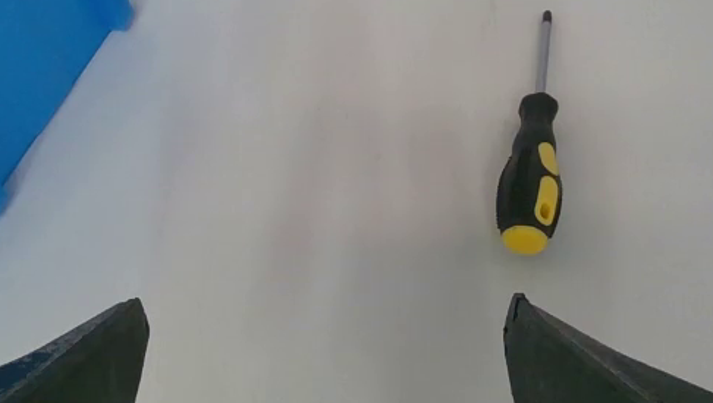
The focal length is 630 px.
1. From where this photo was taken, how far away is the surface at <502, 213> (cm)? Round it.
26 cm or so.
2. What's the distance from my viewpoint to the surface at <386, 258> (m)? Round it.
The surface at <386, 258> sits about 0.27 m away.
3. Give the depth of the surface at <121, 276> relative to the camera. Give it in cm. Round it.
The camera is 28 cm from the surface at <121, 276>.
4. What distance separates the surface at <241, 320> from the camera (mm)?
The surface at <241, 320> sits about 259 mm away.
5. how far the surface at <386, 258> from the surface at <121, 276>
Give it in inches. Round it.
~5 in
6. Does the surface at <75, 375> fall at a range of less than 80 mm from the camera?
no
